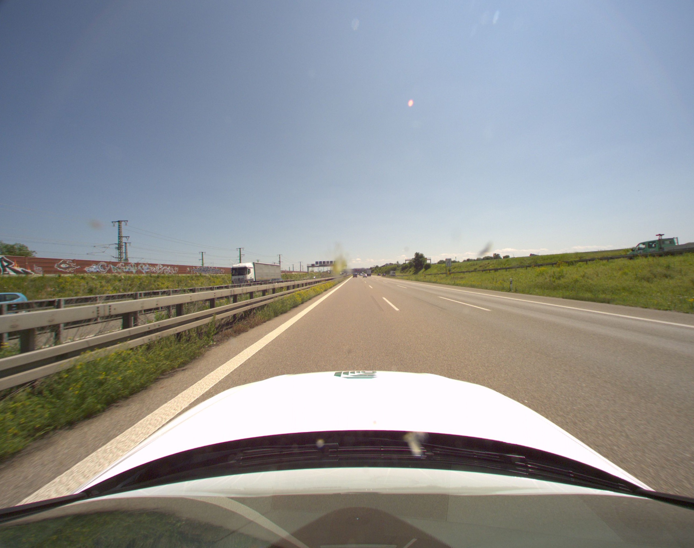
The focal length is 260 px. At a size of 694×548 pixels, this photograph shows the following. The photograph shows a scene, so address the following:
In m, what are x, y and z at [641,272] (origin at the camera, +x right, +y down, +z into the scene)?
(20.22, 0.01, 18.11)

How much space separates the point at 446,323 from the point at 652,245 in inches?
1261

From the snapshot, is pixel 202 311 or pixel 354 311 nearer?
pixel 202 311

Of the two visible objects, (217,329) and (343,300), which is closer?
(217,329)

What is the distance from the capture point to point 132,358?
3475 millimetres

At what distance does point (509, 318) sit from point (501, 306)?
327 centimetres

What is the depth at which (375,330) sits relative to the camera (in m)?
6.94

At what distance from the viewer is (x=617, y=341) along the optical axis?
222 inches

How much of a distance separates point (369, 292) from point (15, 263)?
3973 cm

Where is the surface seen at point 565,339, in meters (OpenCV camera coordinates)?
(4.75, 1.47, 5.78)

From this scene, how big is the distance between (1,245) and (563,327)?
128 metres

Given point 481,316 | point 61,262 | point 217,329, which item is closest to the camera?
point 217,329

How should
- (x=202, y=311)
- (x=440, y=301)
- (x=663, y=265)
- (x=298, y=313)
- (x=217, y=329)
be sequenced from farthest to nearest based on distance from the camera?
(x=663, y=265)
(x=440, y=301)
(x=298, y=313)
(x=217, y=329)
(x=202, y=311)

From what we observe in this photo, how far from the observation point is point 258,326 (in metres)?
7.61

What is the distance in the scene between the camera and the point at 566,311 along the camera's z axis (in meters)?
10.0

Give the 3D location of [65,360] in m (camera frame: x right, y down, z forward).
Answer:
(-3.46, 1.05, 3.13)

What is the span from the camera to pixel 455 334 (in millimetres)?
6434

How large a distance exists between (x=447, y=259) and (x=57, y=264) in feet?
200

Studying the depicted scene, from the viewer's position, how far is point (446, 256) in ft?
176

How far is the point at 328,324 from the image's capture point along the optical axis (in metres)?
7.86

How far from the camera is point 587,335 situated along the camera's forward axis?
609 centimetres

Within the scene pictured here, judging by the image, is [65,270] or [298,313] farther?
[65,270]

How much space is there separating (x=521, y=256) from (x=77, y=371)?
226 ft
